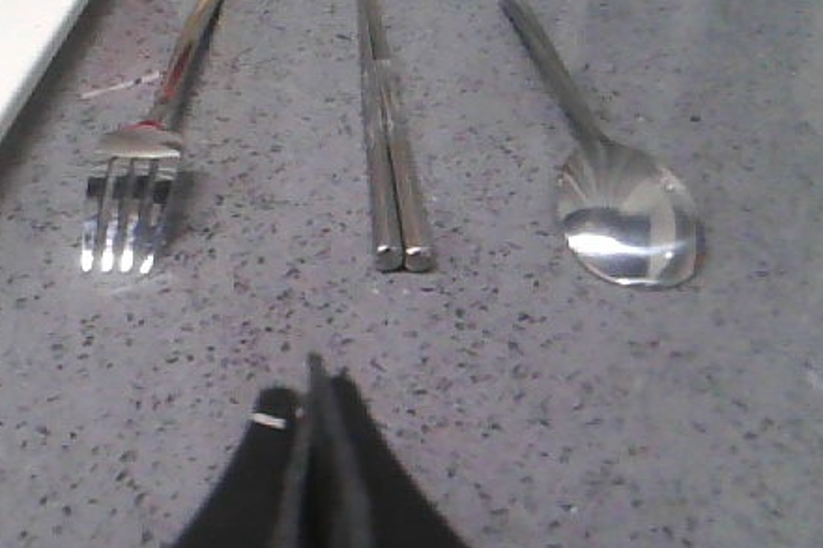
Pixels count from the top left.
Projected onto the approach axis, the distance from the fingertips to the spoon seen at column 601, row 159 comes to 16.5 cm.
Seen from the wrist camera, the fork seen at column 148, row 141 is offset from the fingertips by 4.4 cm to the left.
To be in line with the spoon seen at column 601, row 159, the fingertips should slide 8.7 cm to the right.
